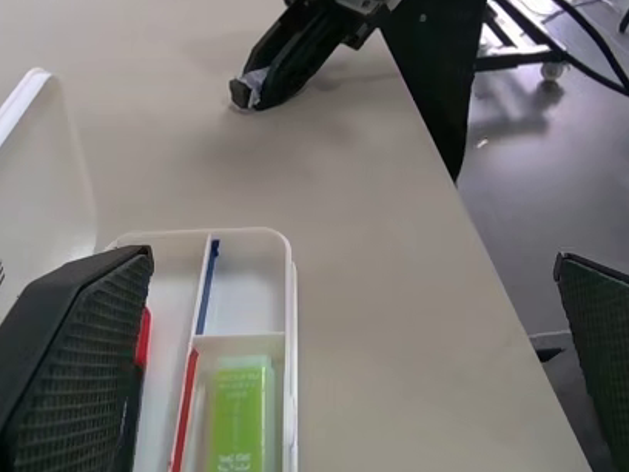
Prompt: What is the range offset of the surface at [210, 210] behind the surface at [30, 295]?
A. 15.3 cm B. 23.8 cm C. 9.8 cm
Response: B.

Prompt: Say the depth of the surface at [162, 451].
A. 21.9 cm B. 83.1 cm C. 42.6 cm D. 11.2 cm
Response: A.

Prompt: Report the depth value at the surface at [381, 114].
A. 56.6 cm B. 37.4 cm
Response: B.

Prompt: What's the z-distance of the surface at [205, 275] from the camera?
A. 52.2 cm B. 7.0 cm C. 26.7 cm D. 13.7 cm
Response: C.

